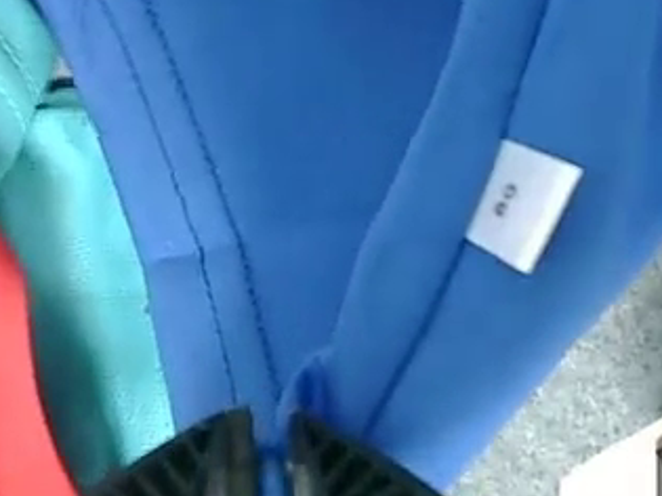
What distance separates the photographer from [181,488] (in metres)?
0.11

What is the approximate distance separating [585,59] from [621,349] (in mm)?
95

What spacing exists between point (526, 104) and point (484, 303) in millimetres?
28

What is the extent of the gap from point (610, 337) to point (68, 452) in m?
0.12

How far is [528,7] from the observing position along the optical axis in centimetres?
12.8

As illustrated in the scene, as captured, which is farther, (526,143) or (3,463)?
(3,463)

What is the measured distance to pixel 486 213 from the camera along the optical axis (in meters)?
0.13

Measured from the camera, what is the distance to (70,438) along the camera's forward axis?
20.4 centimetres

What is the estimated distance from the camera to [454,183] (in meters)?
0.13

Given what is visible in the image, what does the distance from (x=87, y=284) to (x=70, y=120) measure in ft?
0.12

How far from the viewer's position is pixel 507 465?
0.21m

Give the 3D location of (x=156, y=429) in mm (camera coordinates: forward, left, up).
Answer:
(202, 37, -39)

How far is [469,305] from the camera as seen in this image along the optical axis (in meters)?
0.13

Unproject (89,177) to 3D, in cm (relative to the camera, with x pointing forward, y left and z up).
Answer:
(19.3, 4.9, 1.4)

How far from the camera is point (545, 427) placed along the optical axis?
21.1cm

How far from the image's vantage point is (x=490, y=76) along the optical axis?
0.424ft

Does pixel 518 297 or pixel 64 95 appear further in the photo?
pixel 64 95

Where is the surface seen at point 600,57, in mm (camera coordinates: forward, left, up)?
(128, -36, 25)
